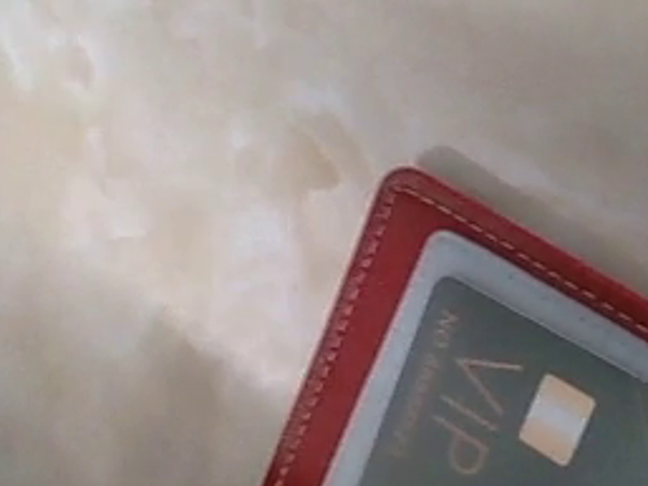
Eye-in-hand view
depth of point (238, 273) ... 18.8 cm
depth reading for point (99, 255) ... 21.4 cm
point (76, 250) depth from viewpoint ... 21.9 cm
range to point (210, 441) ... 19.5 cm
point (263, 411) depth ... 18.5 cm
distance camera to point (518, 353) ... 14.0 cm
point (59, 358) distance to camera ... 22.5 cm
